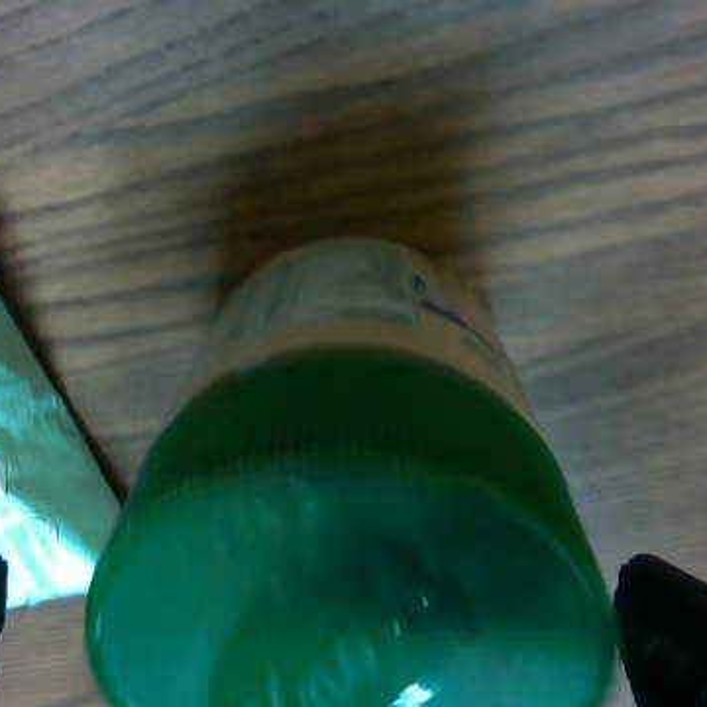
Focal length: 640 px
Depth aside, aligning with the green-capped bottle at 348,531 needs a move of 0.004 m right and 0.025 m up.
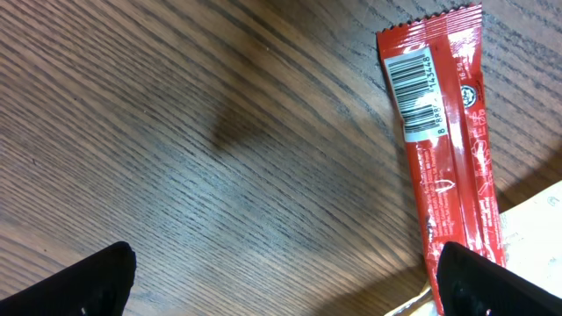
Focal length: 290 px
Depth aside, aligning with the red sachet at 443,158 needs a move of 0.065 m right and 0.022 m up.
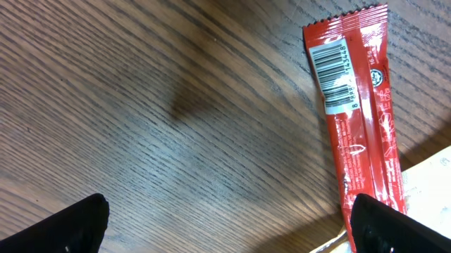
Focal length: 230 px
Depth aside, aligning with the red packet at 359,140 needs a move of 0.068 m right and 0.015 m up.
